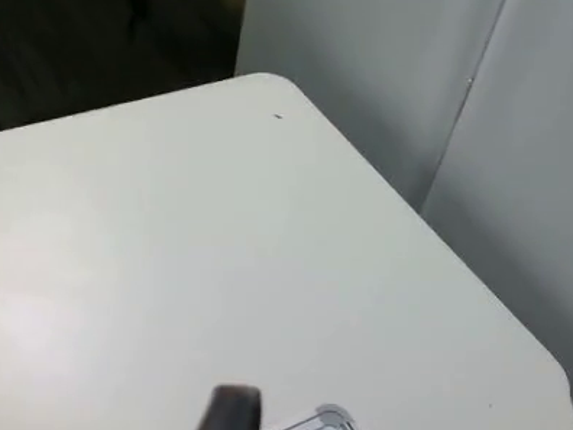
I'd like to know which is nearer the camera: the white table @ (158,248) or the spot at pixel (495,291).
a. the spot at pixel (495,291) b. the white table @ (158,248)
b
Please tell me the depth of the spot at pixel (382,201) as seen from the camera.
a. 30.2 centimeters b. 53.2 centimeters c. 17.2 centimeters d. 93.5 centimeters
d
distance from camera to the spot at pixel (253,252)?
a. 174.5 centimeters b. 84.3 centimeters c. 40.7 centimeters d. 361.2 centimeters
b
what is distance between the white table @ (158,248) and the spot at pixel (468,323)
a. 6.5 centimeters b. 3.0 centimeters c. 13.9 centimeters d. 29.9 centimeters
d
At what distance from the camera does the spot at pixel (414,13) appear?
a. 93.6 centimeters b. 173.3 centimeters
a
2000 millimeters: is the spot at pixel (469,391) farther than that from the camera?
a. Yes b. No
b
